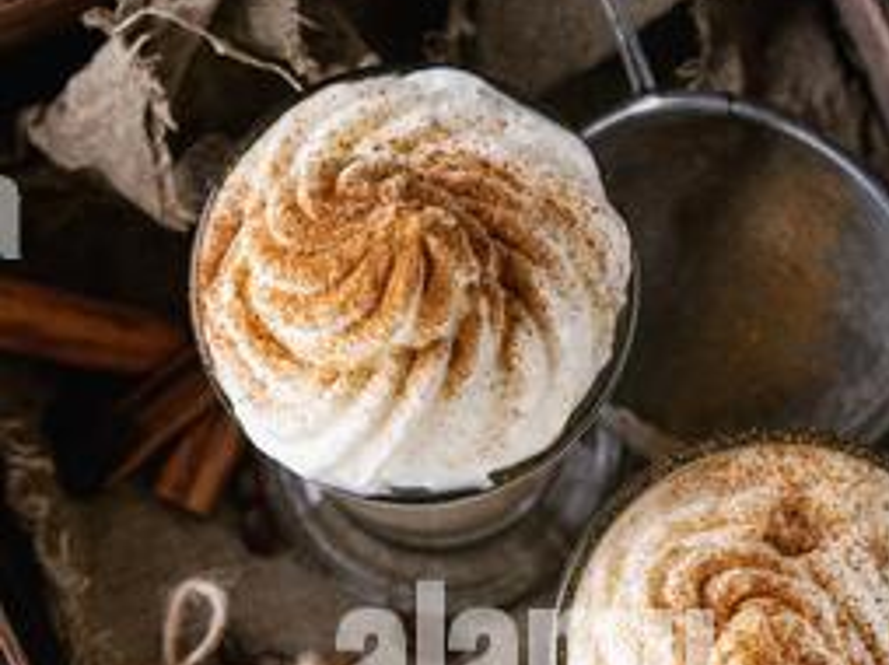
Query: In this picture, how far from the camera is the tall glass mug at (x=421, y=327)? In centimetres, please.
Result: 70.9cm
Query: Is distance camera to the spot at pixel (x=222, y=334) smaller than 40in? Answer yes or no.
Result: Yes
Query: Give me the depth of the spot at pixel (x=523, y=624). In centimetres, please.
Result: 80.9cm
